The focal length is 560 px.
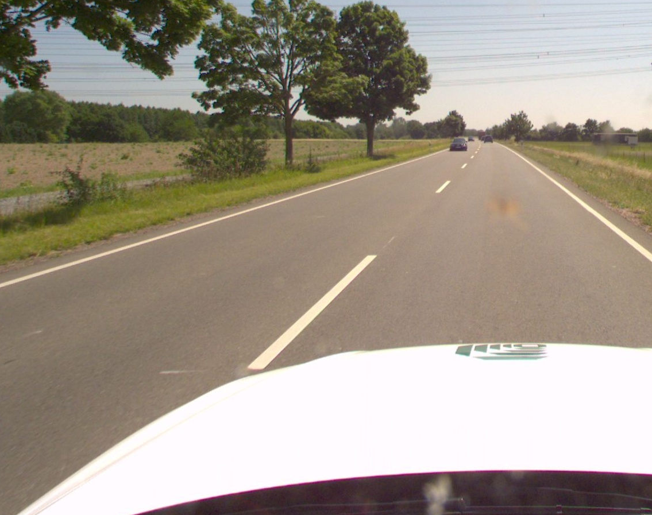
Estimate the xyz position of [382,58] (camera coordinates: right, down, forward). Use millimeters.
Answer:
(3608, -13122, 37047)

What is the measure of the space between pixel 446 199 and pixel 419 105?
3122 cm

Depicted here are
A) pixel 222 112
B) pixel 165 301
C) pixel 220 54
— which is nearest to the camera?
pixel 165 301

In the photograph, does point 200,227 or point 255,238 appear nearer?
point 255,238

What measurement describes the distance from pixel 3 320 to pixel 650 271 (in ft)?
20.1

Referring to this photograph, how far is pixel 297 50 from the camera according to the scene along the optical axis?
26.7 metres

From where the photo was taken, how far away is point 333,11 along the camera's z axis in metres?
22.8

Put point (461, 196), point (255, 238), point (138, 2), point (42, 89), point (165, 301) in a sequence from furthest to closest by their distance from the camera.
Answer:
1. point (42, 89)
2. point (461, 196)
3. point (138, 2)
4. point (255, 238)
5. point (165, 301)

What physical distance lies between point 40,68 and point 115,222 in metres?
5.29

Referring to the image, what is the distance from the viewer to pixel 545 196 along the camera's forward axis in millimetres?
12895

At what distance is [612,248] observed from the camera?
670cm

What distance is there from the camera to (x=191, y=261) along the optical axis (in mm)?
7723

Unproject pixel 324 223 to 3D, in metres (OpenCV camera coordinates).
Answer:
(0.03, -0.60, 10.39)

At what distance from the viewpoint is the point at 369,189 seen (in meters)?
16.6

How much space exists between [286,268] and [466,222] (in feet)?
12.7

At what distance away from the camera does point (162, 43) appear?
1389cm

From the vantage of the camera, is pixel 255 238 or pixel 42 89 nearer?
pixel 255 238

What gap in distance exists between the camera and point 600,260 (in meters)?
6.15

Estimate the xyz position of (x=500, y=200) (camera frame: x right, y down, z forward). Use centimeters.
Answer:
(396, -117, 1248)

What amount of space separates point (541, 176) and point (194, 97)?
16.2 m

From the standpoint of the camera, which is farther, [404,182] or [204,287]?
[404,182]

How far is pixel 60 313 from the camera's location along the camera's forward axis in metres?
6.02

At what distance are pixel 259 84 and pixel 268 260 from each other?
18953 millimetres
